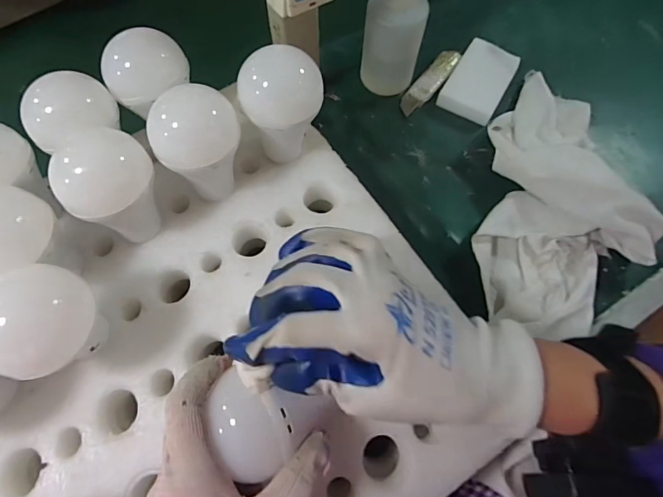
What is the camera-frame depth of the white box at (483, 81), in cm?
49.9
